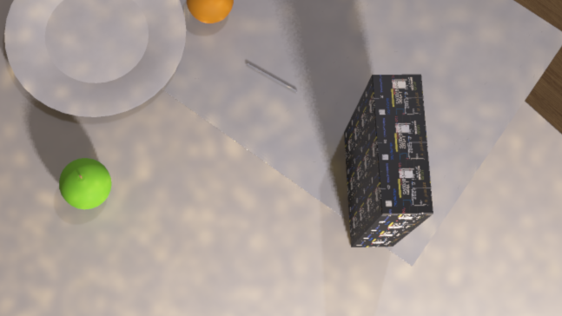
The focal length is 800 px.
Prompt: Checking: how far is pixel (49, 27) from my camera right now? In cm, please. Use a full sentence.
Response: In this image, the depth of pixel (49, 27) is roughly 115.9 cm.

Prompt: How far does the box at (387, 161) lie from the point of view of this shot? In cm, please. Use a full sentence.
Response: Seen from the camera, the box at (387, 161) lies at a depth of 91.4 cm.

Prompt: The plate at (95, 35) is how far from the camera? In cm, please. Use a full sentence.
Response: From the lens, the plate at (95, 35) is about 116.1 cm away.

